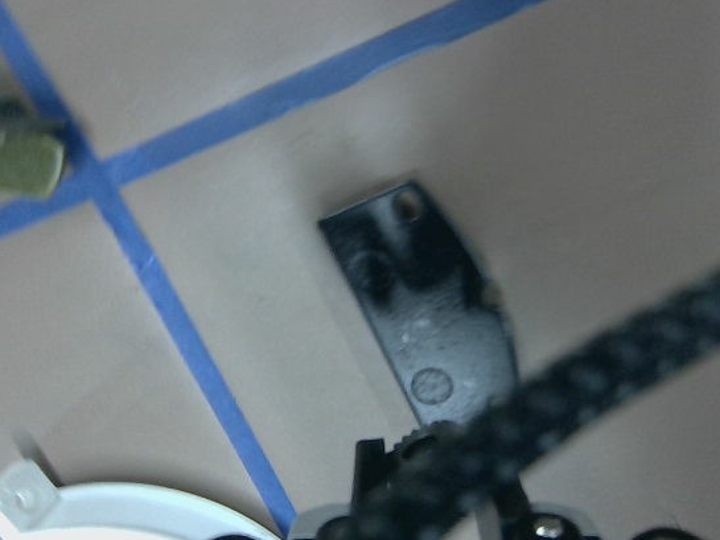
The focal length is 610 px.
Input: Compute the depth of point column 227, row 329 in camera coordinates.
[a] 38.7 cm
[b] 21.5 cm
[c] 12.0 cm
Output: [b]
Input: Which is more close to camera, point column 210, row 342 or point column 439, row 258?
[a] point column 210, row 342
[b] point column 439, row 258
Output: [b]
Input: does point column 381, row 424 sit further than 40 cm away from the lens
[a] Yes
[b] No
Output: [b]
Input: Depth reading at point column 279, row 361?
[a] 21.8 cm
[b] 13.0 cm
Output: [a]
